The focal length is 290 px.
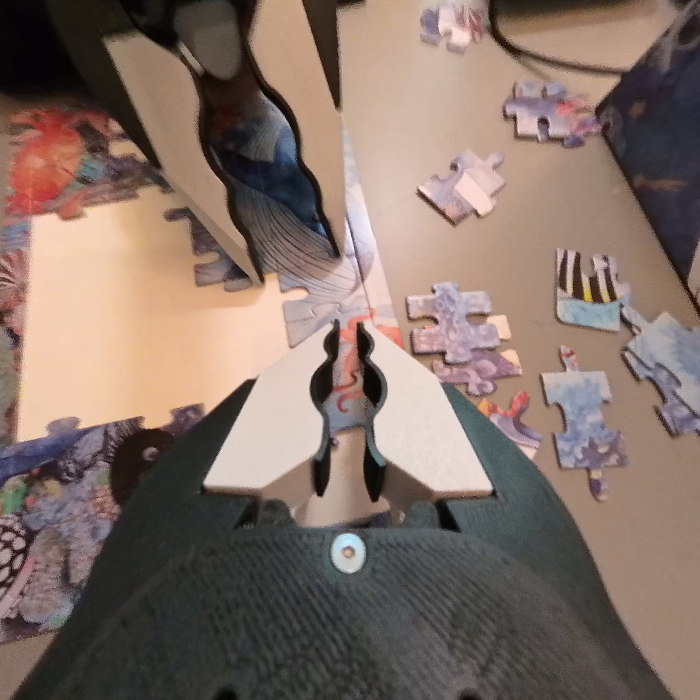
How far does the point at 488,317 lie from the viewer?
167mm

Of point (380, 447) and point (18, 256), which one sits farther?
point (18, 256)

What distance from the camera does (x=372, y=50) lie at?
0.217 m

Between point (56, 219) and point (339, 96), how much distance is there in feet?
0.606

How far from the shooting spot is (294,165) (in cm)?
19.0

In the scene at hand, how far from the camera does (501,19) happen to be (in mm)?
225

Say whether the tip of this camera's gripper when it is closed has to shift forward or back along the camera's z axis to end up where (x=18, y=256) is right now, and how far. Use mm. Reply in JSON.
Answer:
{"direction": "forward", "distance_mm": 20}

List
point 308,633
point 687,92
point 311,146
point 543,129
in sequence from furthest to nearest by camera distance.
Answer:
point 543,129 → point 687,92 → point 311,146 → point 308,633

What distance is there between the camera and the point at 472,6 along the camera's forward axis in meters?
0.228

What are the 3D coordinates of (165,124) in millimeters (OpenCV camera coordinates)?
(-76, -93, 120)

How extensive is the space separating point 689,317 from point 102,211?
350mm

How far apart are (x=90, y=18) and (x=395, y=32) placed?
0.699 ft

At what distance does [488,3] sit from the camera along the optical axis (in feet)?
0.752

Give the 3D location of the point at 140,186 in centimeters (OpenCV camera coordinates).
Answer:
(-13.2, -10.3, 18.5)

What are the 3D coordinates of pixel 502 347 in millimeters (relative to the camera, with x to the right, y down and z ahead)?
(84, -1, 162)

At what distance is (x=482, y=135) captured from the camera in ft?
0.650

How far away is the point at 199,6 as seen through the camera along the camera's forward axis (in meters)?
0.113

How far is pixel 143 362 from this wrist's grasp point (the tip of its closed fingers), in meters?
0.113

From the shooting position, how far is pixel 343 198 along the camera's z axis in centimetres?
14.9

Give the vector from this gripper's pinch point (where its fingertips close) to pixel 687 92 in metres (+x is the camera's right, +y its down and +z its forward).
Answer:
(0.179, -0.122, 0.003)

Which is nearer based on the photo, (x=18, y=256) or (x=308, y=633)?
(x=308, y=633)

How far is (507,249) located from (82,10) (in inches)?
8.25

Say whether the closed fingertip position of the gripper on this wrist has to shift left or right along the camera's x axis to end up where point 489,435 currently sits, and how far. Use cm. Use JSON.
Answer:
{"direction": "right", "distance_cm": 3.6}

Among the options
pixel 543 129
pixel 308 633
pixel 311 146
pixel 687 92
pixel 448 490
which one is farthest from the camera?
pixel 543 129

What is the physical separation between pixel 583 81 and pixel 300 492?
1.045 ft

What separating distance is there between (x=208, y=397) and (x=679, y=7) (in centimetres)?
44.5

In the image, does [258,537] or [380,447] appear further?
[380,447]
